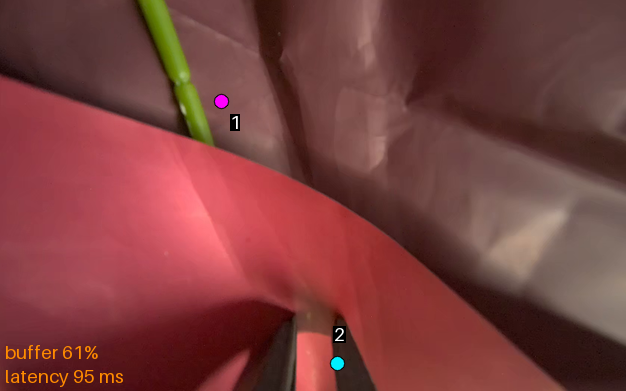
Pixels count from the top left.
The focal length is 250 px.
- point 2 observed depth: 7.7 centimetres
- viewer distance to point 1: 6.9 centimetres
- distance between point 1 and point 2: 8.0 centimetres
